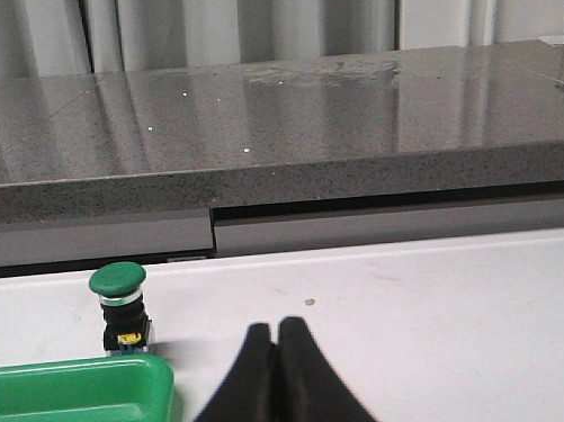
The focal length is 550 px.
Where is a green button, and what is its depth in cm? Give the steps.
Location: (118, 279)
Edges: (90, 279), (144, 279)
Size in pixels = 144 - 90 = 54 px
True size ~ 3.7 cm
Depth = focal length * true size / size in pixels = 550 * 3.7 / 54 = 37.7 cm
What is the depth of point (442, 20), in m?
1.121
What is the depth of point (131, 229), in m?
0.547
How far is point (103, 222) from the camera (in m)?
0.538
